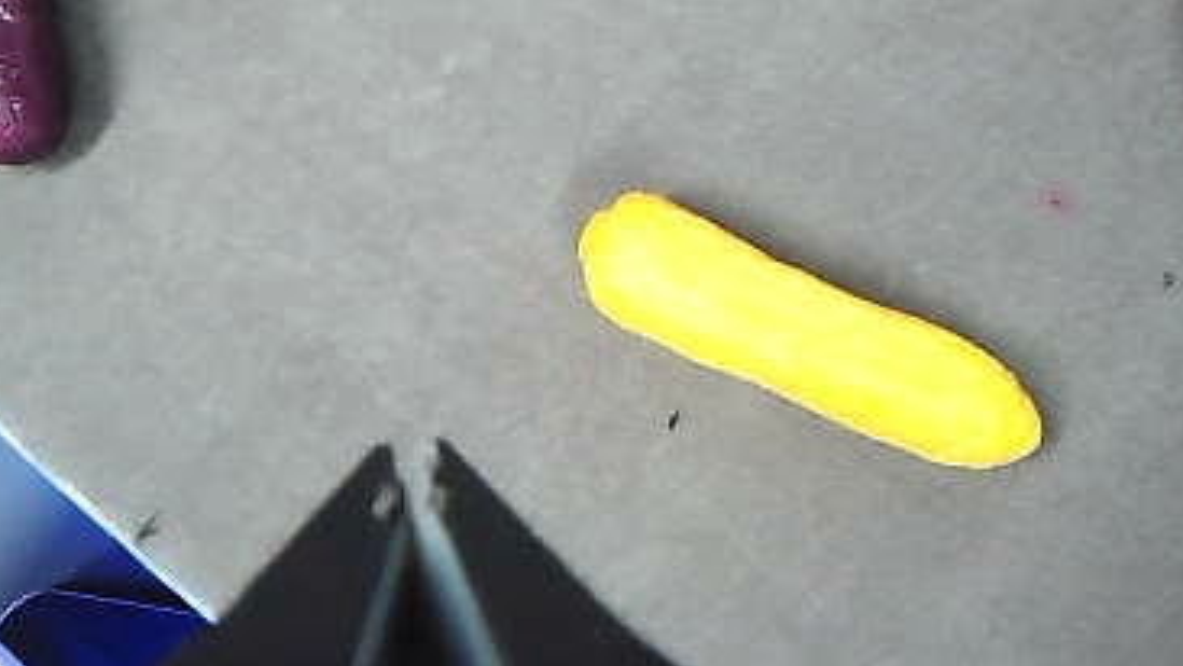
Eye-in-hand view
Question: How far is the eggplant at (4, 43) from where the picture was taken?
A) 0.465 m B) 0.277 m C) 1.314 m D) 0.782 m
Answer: A

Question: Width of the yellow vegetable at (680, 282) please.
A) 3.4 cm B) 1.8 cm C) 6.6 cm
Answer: A

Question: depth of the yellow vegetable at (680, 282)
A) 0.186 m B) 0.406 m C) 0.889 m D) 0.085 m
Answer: B

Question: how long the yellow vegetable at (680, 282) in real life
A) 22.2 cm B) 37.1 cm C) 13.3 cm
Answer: C

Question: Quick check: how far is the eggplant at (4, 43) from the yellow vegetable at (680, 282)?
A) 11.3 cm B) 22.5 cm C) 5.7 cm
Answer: B

